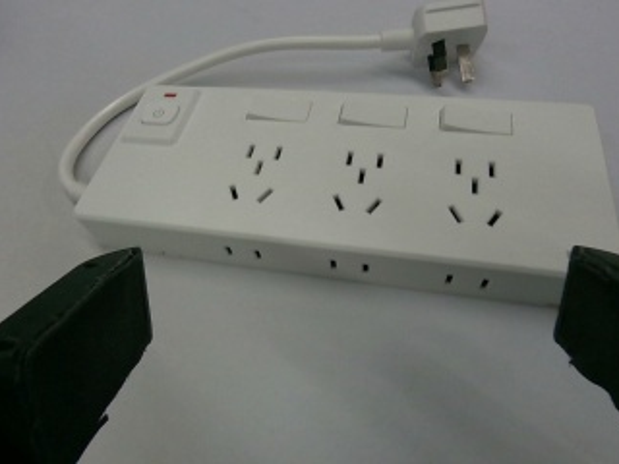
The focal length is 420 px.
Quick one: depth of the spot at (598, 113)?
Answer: About 20.9cm.
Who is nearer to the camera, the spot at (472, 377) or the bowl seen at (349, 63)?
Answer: No bowl in this image.
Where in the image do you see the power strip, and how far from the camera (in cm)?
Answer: (358, 182), 17.5cm
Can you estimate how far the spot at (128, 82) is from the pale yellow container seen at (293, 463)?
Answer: Not in view.
